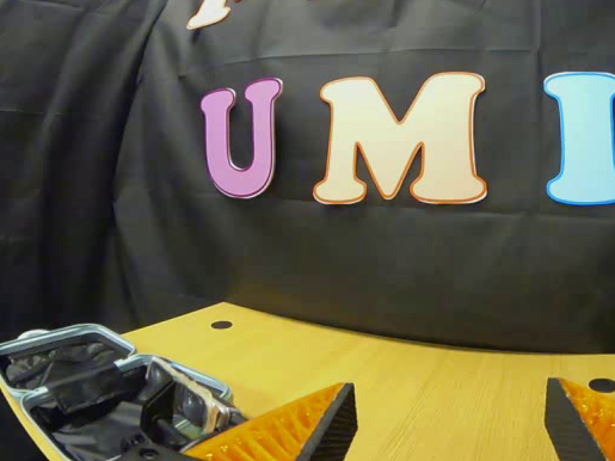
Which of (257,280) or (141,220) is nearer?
(257,280)

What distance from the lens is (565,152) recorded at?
59.5 cm

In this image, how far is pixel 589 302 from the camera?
594 millimetres

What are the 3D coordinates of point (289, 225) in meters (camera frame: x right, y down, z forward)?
(-0.043, -0.014, 0.908)

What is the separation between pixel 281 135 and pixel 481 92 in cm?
47.2

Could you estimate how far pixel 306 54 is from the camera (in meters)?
0.862

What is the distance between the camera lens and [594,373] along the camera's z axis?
51.5 centimetres

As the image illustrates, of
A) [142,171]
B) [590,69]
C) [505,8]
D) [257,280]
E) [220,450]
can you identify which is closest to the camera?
[220,450]

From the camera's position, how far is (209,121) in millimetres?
983

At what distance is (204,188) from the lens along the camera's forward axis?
1.002 metres

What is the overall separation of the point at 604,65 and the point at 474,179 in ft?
1.330

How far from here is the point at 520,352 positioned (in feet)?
2.195

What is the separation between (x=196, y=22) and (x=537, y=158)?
44.85 inches

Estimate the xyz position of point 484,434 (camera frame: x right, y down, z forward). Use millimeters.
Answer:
(225, 347, 444)

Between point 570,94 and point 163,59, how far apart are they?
1204mm

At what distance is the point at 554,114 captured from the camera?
23.66 inches

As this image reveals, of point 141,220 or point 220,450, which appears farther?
point 141,220

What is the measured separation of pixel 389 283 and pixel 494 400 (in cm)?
36.4

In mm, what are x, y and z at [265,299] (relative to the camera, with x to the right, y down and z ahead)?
(-115, 196, 975)

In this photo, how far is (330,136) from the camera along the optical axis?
83.3 cm

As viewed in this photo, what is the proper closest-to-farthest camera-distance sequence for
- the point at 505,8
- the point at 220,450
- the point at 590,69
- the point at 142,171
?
the point at 220,450 < the point at 590,69 < the point at 505,8 < the point at 142,171

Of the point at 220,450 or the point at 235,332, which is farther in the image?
the point at 235,332

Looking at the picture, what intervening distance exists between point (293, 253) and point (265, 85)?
46.5cm
